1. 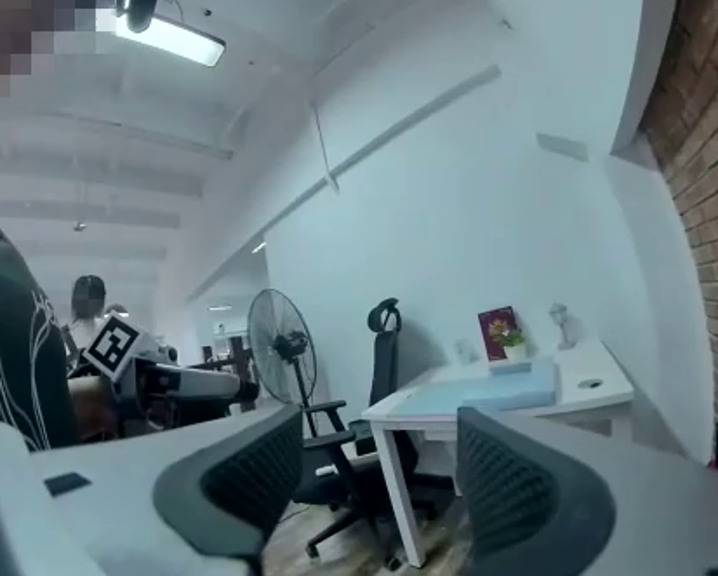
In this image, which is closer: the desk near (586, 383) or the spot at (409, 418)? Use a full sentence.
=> Of the two, the desk near (586, 383) and the spot at (409, 418), the one nearest the camera is the desk near (586, 383).
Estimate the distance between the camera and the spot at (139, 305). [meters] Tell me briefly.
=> The camera is separated from the spot at (139, 305) by 4.335m.
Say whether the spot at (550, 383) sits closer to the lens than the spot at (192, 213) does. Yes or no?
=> yes
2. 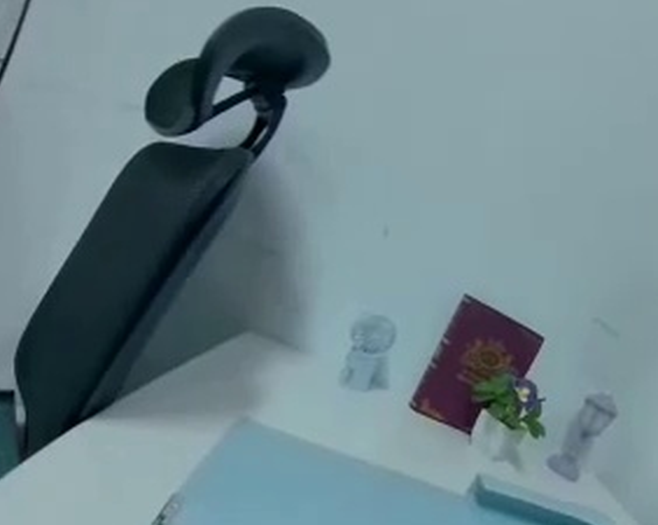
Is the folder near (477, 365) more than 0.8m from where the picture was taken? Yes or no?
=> no
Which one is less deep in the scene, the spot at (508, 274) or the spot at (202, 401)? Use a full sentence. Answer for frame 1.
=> Of the spot at (508, 274) and the spot at (202, 401), the one in front from the camera's view is the spot at (202, 401).
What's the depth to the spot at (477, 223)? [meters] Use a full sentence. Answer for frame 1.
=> The range from the camera to the spot at (477, 223) is 1.142m.
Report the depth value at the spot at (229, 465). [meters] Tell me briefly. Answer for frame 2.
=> The spot at (229, 465) sits 0.275m from the camera.
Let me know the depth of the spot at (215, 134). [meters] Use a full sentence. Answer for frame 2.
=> Relative to the camera, the spot at (215, 134) sits at a depth of 0.675m.
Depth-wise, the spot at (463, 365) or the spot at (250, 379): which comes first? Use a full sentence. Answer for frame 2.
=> Weighing the spot at (463, 365) against the spot at (250, 379) for camera distance, the nearer is the spot at (250, 379).
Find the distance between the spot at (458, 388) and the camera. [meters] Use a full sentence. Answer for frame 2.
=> The camera sees the spot at (458, 388) at a depth of 0.534m.
